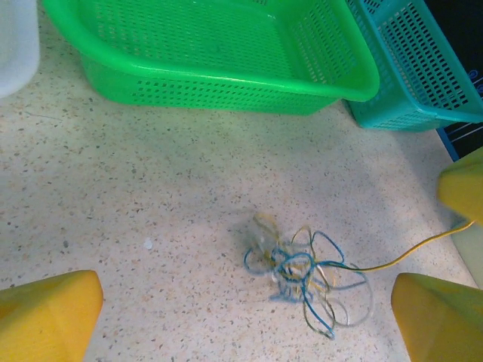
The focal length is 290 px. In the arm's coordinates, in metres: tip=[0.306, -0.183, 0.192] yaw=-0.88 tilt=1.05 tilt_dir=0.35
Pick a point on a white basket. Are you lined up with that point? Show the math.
White basket: pixel (19, 24)
Spot straight below the gripper: (135, 315)
Gap right in the image ≈ -0.112 m
Gap up in the image ≈ 0.146 m
Image right, in the arm's axes = (cos(yaw), sin(yaw)) = (cos(-0.88), sin(-0.88)) = (0.637, -0.771)
Image up, in the arm's axes = (-sin(yaw), cos(yaw)) = (0.771, 0.637)
Move = gap right × image right + gap up × image up = -0.112 × (0.637, -0.771) + 0.146 × (0.771, 0.637) = (0.041, 0.179) m
Target = tip + move = (0.306, -0.183) + (0.041, 0.179) = (0.347, -0.004) m
Length of the move = √(0.041² + 0.179²) = 0.184 m
Lined up (within 0.02 m)? 0.184 ≥ 0.02, so no
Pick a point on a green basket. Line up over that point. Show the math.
Green basket: pixel (290, 56)
Spot straight below the gripper: (135, 315)
Gap right in the image ≈ 0.173 m
Gap up in the image ≈ 0.381 m
Image right, in the arm's axes = (cos(yaw), sin(yaw)) = (cos(-0.88), sin(-0.88)) = (0.637, -0.771)
Image up, in the arm's axes = (-sin(yaw), cos(yaw)) = (0.771, 0.637)
Move = gap right × image right + gap up × image up = 0.173 × (0.637, -0.771) + 0.381 × (0.771, 0.637) = (0.404, 0.109) m
Target = tip + move = (0.306, -0.183) + (0.404, 0.109) = (0.710, -0.074) m
Length of the move = √(0.404² + 0.109²) = 0.418 m
Lined up to begin with (within 0.02 m)? 0.418 ≥ 0.02, so no
